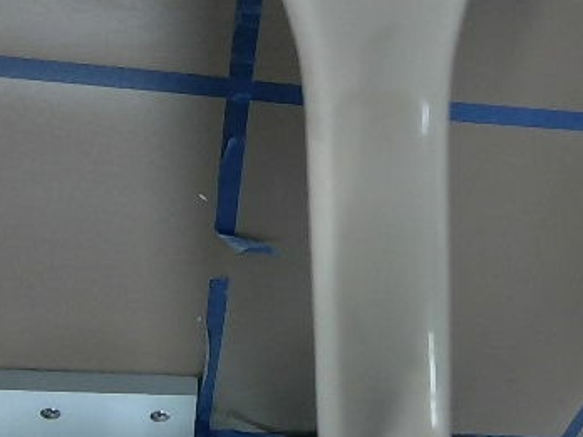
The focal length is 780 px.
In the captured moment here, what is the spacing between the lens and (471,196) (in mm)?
377

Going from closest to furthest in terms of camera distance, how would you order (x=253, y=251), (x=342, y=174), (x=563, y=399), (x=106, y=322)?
(x=342, y=174), (x=253, y=251), (x=106, y=322), (x=563, y=399)

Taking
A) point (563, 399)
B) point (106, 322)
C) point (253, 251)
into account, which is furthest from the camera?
point (563, 399)

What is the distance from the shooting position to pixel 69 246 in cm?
38.2

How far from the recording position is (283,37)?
12.55 inches

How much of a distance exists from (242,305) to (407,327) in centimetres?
28.9

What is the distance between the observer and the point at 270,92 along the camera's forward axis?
1.098ft

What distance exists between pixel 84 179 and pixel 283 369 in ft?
0.540

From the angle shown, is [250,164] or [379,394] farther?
[250,164]

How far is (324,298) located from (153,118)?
22.6cm

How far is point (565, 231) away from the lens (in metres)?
0.394

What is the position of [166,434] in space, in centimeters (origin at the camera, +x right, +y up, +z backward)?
(-7.2, -12.6, -45.7)

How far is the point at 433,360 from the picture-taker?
132mm

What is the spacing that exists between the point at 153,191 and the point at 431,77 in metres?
0.265

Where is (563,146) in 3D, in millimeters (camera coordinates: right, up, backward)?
(128, 34, -361)

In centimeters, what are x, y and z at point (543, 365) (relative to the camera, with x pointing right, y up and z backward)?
(15.1, -8.8, -46.0)

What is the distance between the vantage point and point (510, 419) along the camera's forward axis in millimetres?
492

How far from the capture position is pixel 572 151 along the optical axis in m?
0.363

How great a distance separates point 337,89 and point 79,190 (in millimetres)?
267

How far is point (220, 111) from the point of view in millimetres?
339

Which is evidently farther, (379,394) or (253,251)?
(253,251)

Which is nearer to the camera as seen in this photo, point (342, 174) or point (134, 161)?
point (342, 174)
